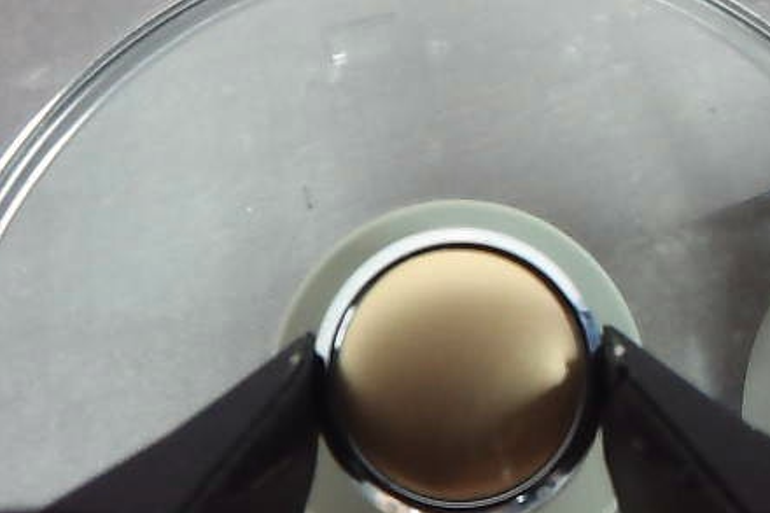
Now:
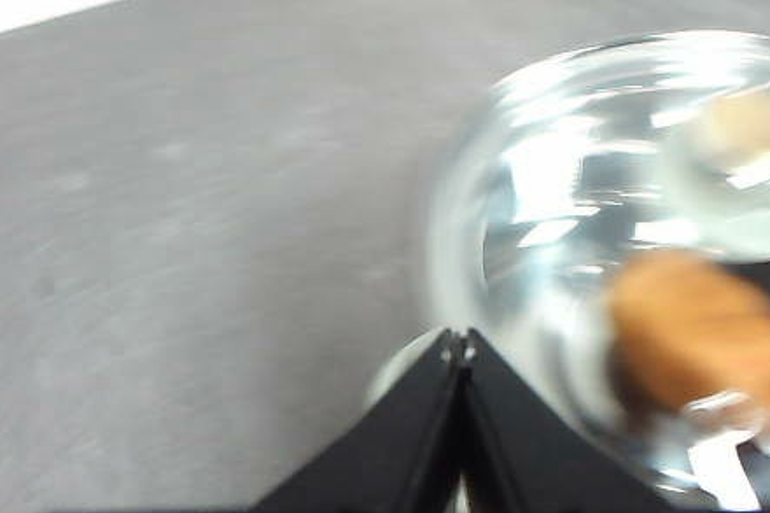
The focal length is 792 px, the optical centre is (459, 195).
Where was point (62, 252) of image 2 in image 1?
[342, 147]
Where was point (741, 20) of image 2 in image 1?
out of view
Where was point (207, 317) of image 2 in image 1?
hidden
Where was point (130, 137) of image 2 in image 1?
[411, 12]
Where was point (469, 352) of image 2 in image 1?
on the gripper
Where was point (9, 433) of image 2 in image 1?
hidden
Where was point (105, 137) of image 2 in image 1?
[384, 7]
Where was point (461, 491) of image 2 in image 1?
on the gripper
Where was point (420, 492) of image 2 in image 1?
on the gripper
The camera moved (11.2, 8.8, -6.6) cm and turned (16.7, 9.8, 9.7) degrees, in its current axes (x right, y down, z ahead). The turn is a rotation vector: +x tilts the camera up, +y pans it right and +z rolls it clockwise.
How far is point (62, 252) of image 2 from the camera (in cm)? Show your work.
In image 1: (342, 147)
Lens distortion: small
Without the rotation = (342, 147) rotated by (-16.7, -9.8, -9.7) degrees = (206, 418)
Shift in y = 418 - 252 = 166 px
Pixels from centre = 418 - 195 = 223 px
Depth = (focal length × move down - pixels from centre × move ahead) / shift = (792 × 8.8 - 223 × (-6.6)) / 166 = (6969.6 - (-1471.8)) / 166 = 8441.4 / 166 = 50.9 cm
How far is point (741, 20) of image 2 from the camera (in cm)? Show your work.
In image 1: out of view, so can't triangulate
Depth by eye ≈ 60.9 cm
